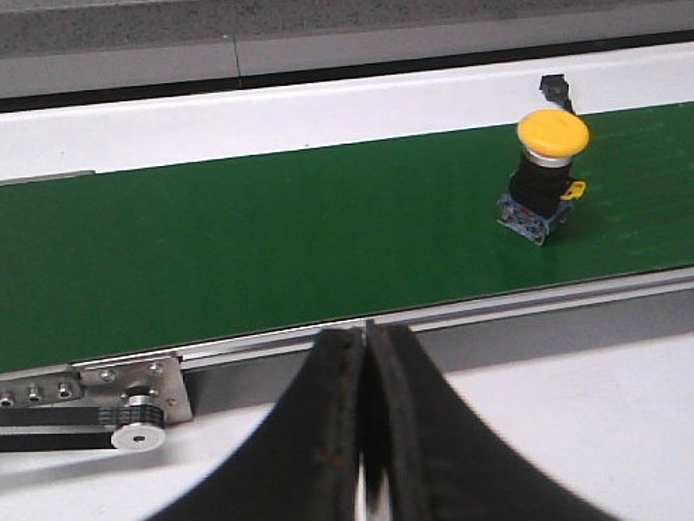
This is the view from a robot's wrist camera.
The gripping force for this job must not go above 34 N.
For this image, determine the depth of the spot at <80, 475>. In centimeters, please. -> Close to 39.9 centimeters.
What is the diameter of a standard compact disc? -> 12 cm
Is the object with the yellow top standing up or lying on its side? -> Standing upright
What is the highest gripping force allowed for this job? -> The highest gripping force allowed is 34 N.
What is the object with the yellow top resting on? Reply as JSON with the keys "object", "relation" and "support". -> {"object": "yellow-topped object", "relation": "on", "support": "green belt"}
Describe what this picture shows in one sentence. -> A gripper's dark fingers point towards a green conveyor belt in a metal frame, with a yellow-topped black object sitting on the belt.
